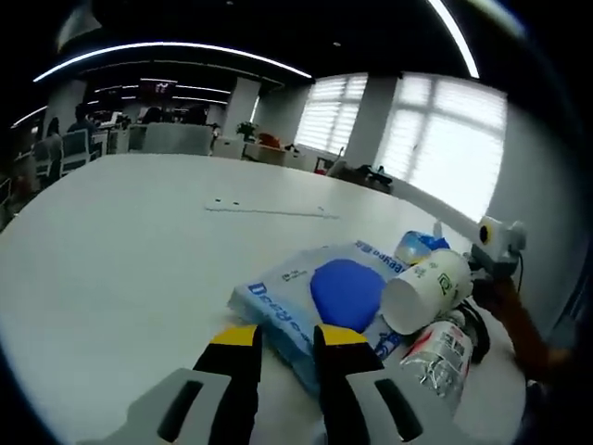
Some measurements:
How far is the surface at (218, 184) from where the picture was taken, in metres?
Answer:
0.419 m
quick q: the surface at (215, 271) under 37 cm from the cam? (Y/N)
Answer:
Y
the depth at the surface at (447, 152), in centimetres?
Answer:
168.0 cm
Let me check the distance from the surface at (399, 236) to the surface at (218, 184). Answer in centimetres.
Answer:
47.2 cm
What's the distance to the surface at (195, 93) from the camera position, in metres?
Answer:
4.044 m
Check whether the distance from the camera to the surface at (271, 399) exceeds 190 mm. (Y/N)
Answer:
N
